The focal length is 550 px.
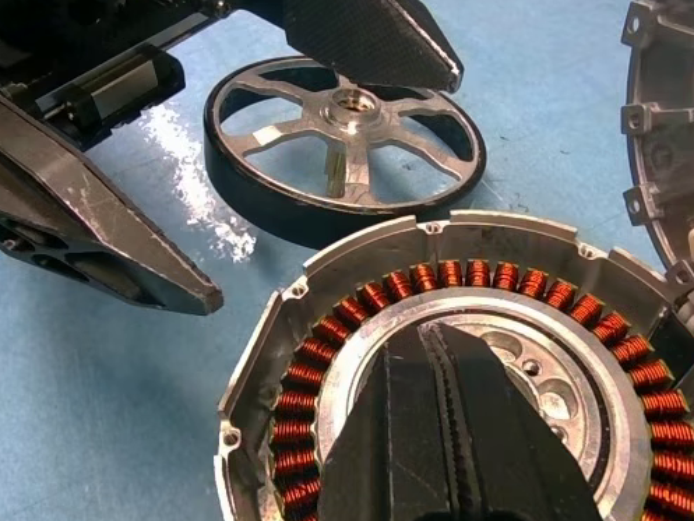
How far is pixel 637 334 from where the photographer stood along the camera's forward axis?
12.0 cm

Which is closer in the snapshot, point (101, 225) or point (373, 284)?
point (101, 225)

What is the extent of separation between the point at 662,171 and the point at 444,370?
68 millimetres

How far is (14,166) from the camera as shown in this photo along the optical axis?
0.094m

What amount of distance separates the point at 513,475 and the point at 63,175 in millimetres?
83

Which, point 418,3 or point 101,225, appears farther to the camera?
point 418,3

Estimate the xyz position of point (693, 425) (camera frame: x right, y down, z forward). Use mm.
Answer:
(68, 33, 105)

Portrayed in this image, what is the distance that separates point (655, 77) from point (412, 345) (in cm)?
7.2

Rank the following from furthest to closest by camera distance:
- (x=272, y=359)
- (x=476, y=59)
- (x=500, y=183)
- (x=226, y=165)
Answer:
(x=476, y=59) > (x=500, y=183) > (x=226, y=165) > (x=272, y=359)

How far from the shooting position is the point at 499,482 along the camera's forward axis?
0.060 metres

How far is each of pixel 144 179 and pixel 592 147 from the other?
161mm

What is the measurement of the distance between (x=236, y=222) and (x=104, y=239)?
0.094 meters

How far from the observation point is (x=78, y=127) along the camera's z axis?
12.8 centimetres

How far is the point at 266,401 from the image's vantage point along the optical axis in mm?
114

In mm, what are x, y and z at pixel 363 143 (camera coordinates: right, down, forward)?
(5, -34, 162)

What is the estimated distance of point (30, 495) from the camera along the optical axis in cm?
13.5

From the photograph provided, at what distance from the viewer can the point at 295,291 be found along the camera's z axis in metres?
0.124

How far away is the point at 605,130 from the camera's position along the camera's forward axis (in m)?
0.198

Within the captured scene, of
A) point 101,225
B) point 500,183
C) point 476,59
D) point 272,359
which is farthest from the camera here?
point 476,59

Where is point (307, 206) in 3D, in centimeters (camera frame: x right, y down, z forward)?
(-1.0, -1.4, 14.1)

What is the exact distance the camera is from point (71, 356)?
15.9 centimetres

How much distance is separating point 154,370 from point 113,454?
0.079 feet

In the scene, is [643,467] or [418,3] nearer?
[643,467]
